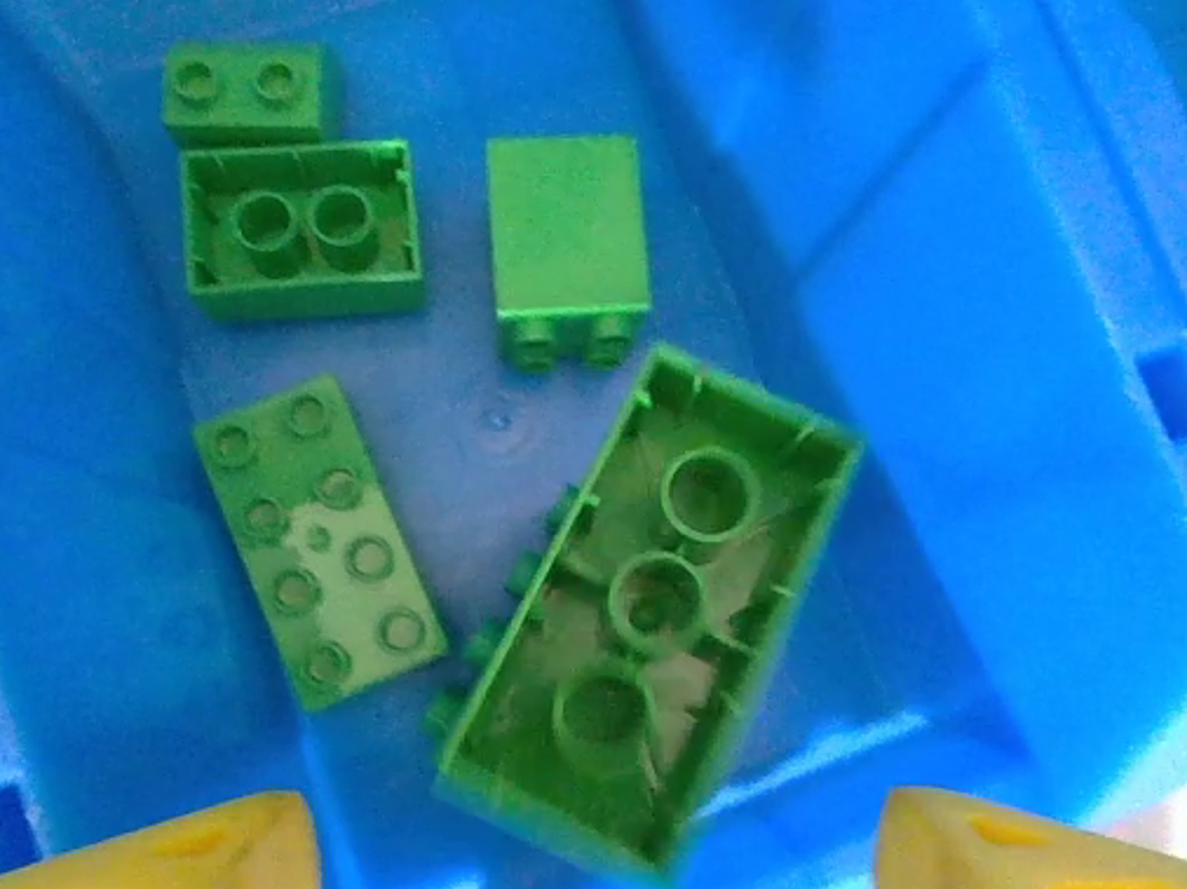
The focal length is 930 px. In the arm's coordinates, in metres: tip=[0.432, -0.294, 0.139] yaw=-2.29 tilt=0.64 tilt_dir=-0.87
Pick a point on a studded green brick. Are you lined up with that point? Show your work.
Studded green brick: at (317, 540)
Going straight down, the gripper lands at: (540, 746)
Gap right in the image ≈ -0.045 m
Gap up in the image ≈ 0.043 m
Image right, in the arm's axes = (cos(yaw), sin(yaw)) = (cos(-2.29), sin(-2.29)) = (-0.659, -0.752)
Image up, in the arm's axes = (-sin(yaw), cos(yaw)) = (0.752, -0.659)
Move = gap right × image right + gap up × image up = -0.045 × (-0.659, -0.752) + 0.043 × (0.752, -0.659) = (0.062, 0.006) m
Target = tip + move = (0.432, -0.294) + (0.062, 0.006) = (0.494, -0.288) m
Distance to move = √(0.062² + 0.006²) = 0.062 m
Lined up (within 0.02 m)? 0.062 ≥ 0.02, so no
